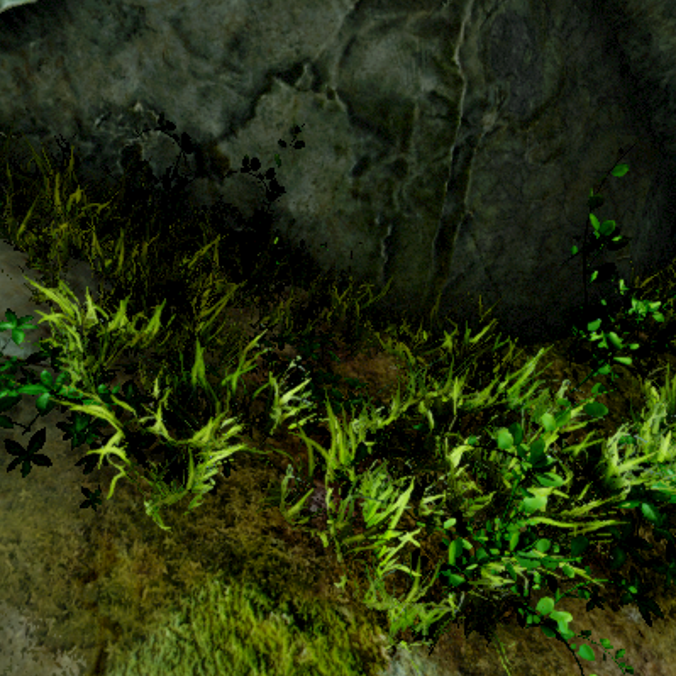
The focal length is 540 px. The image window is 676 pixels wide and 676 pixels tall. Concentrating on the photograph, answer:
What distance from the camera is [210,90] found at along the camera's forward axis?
3.17m

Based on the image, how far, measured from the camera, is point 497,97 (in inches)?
128

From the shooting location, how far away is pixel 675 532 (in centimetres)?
279

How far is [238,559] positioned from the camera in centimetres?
216

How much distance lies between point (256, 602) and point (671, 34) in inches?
170

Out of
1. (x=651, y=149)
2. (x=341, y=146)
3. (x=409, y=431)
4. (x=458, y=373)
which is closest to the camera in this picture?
(x=409, y=431)

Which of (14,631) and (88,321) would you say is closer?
(14,631)

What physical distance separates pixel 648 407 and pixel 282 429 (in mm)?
1940

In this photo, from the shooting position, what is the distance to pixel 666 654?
7.83 ft

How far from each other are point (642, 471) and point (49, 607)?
8.75ft

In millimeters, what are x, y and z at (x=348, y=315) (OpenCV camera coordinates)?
(46, -156, 3463)

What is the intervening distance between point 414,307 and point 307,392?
96cm

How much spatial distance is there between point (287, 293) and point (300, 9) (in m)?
1.69

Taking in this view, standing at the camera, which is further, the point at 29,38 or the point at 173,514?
the point at 29,38

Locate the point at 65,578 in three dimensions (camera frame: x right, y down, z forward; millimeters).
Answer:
(-972, 842, 1900)

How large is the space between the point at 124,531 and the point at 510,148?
3.00 metres

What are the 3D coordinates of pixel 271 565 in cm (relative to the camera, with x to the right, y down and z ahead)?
(-27, 88, 220)

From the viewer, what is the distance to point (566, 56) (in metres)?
3.56

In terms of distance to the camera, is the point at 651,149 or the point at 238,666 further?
the point at 651,149

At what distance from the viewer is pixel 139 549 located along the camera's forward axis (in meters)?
2.05

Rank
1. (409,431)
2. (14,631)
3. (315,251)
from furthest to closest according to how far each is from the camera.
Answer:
1. (315,251)
2. (409,431)
3. (14,631)

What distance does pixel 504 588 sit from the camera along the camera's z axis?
2.32 metres

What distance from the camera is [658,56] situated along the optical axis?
387cm
